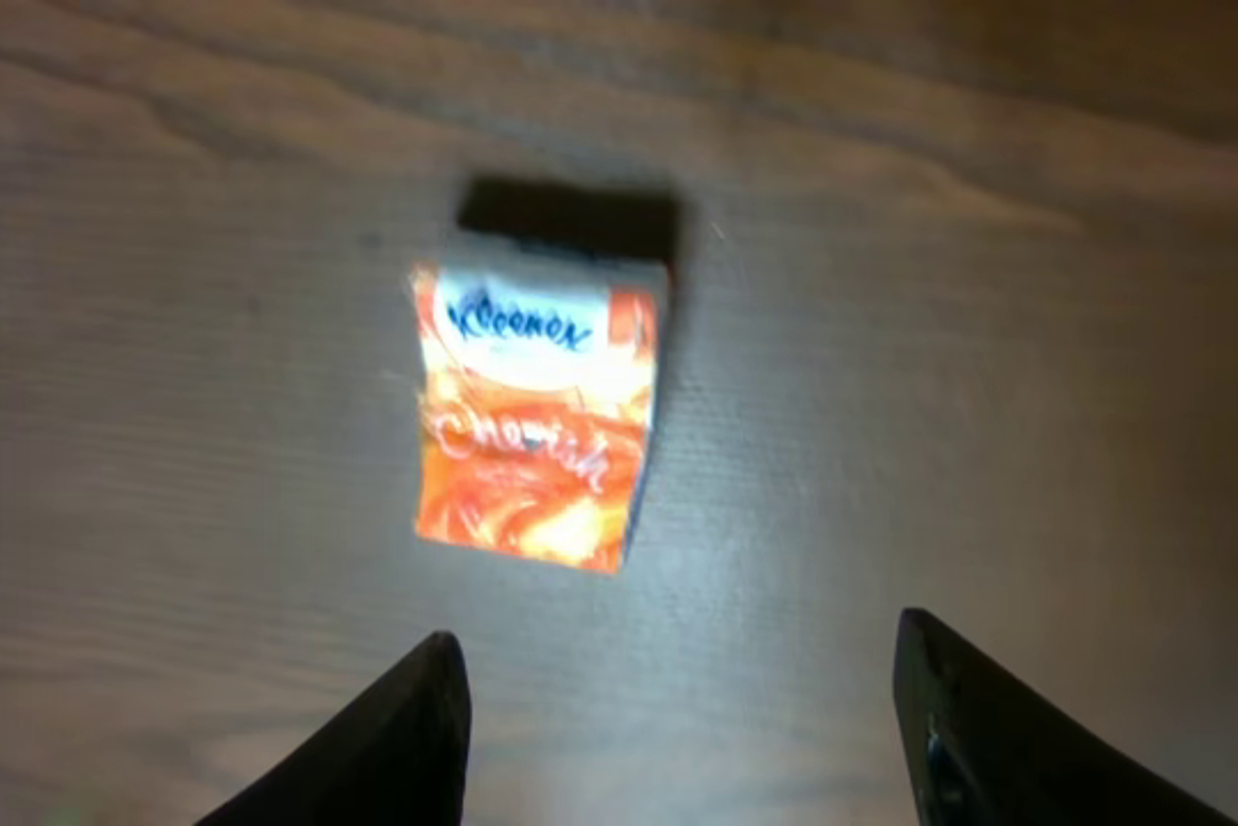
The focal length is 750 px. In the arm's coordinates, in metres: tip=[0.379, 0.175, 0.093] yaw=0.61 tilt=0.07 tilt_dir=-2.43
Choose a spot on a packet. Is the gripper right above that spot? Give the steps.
Packet: at (537, 320)
Spot straight below the gripper: (692, 374)
Offset right in the picture ≈ -0.031 m
Offset up in the picture ≈ 0.024 m
Picture right, in the arm's axes = (cos(yaw), sin(yaw)) = (cos(0.61), sin(0.61)) = (0.820, 0.573)
Picture up, in the arm's axes = (-sin(yaw), cos(yaw)) = (-0.573, 0.820)
Move = offset right × picture right + offset up × picture up = -0.031 × (0.820, 0.573) + 0.024 × (-0.573, 0.820) = (-0.039, 0.002) m
New position = tip + move = (0.379, 0.175) + (-0.039, 0.002) = (0.340, 0.177) m
Length of the move = √((-0.039)² + 0.002²) = 0.039 m
Lined up (within 0.02 m)? 0.039 ≥ 0.02, so no
